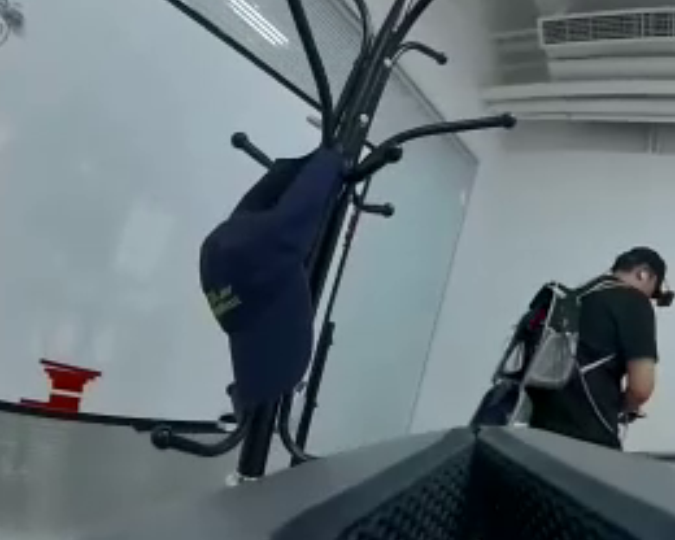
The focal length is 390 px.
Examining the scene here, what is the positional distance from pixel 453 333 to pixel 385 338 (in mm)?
539

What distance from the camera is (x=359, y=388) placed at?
201.6cm

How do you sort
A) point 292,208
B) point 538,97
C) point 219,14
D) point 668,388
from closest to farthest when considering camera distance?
1. point 292,208
2. point 219,14
3. point 668,388
4. point 538,97

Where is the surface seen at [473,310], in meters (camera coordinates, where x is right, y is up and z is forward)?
(0.828, -0.263, 2.331)

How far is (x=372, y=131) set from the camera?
5.859ft

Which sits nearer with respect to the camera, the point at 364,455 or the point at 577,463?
the point at 577,463

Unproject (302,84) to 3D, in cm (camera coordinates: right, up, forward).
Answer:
(-16.6, 71.6, 149.0)

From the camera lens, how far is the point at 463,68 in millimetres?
2109

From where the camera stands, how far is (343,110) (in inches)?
19.28

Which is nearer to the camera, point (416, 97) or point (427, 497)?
point (427, 497)

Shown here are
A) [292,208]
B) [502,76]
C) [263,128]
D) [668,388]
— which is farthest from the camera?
[502,76]

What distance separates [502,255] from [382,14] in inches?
61.53

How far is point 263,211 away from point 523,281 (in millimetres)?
2122

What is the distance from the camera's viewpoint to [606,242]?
6.263 ft

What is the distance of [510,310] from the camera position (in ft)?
7.18

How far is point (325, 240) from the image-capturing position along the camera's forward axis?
48.1cm

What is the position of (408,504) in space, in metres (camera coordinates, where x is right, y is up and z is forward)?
(0.012, -0.051, 0.078)

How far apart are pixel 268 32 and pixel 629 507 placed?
161.2 cm

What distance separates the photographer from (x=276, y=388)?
0.40 meters

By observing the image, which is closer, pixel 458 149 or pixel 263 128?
pixel 263 128

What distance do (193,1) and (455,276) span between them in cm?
202.5

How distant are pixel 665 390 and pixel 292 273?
2123 millimetres

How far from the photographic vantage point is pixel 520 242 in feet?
7.38
